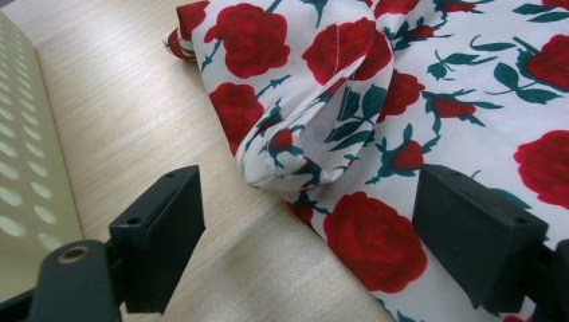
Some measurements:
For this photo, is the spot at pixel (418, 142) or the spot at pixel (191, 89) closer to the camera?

the spot at pixel (418, 142)

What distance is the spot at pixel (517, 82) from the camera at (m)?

0.123 meters

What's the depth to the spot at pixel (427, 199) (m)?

0.083 meters

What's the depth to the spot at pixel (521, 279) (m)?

0.062 meters

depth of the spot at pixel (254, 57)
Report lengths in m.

0.118 meters

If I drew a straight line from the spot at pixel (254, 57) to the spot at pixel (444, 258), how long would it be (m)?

0.097 meters

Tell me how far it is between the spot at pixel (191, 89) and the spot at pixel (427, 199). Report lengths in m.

0.145 meters

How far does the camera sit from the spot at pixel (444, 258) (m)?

0.077 meters

